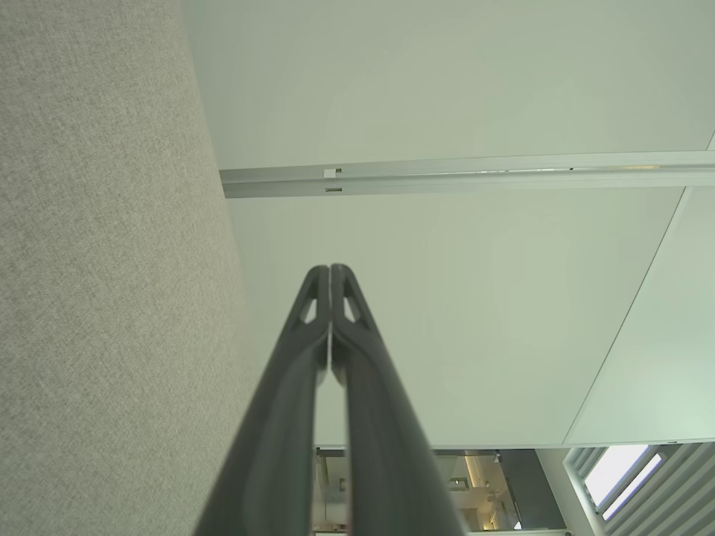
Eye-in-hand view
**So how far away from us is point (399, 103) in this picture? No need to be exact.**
678 millimetres

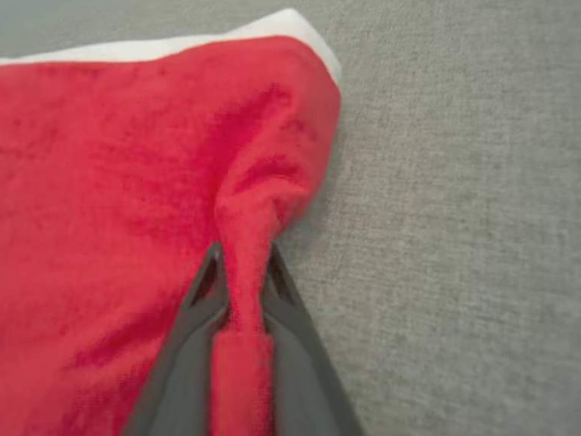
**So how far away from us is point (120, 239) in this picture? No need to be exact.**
98 millimetres

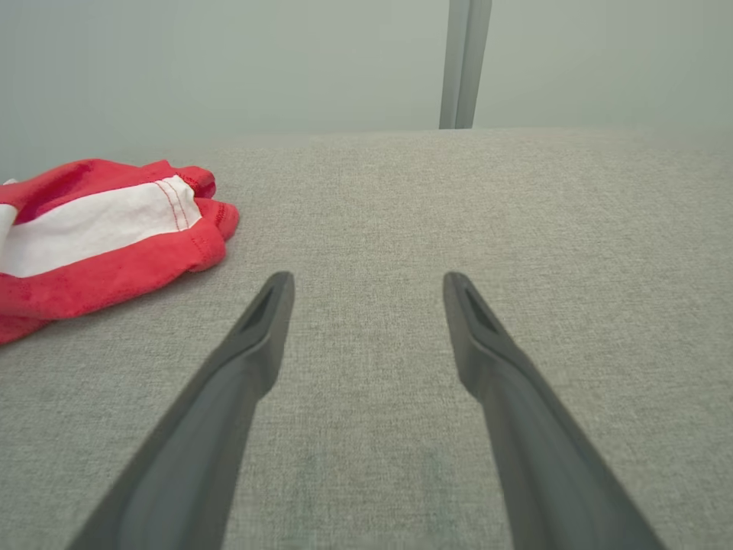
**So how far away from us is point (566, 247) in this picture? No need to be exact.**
237 millimetres

